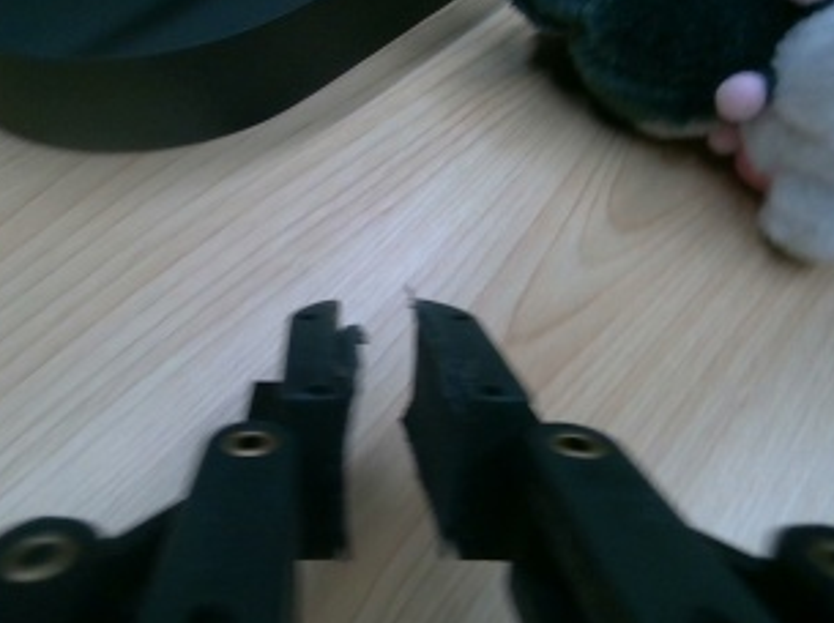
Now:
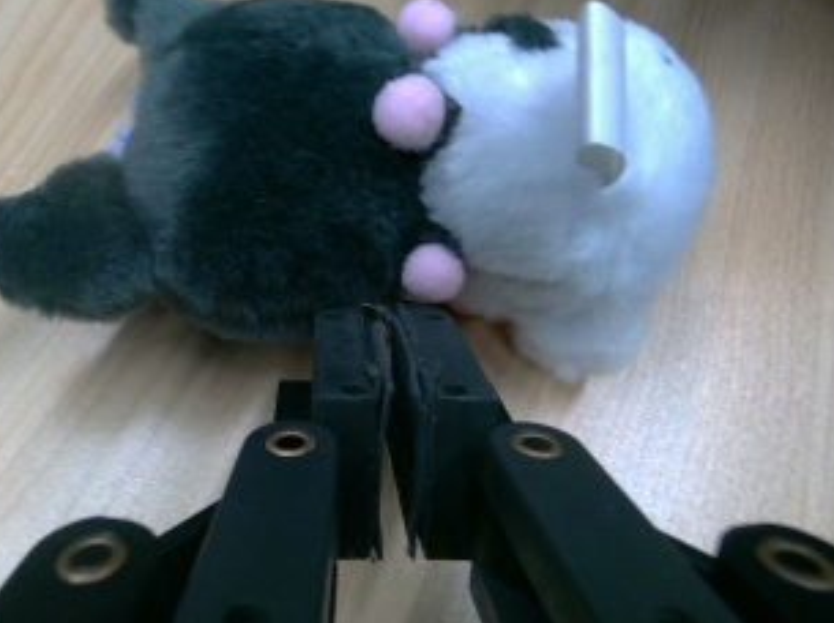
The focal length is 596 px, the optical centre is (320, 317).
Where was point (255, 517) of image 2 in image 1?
on the gripper
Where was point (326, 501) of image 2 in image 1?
on the gripper
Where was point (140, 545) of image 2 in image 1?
on the gripper
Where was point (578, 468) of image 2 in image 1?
on the gripper
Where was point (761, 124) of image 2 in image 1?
out of view
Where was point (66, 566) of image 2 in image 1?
on the gripper
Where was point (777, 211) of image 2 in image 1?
out of view
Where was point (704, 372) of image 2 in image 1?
out of view
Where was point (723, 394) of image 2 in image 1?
out of view
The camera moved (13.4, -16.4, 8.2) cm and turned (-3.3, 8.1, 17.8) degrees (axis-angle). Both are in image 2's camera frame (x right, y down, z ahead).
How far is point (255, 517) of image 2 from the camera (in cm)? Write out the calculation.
Same point in image 1: it moves with the camera, so can't triangulate
Estimated depth ≈ 5.6 cm
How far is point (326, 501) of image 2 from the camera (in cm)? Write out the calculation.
Same point in image 1: it moves with the camera, so can't triangulate
Estimated depth ≈ 5.8 cm
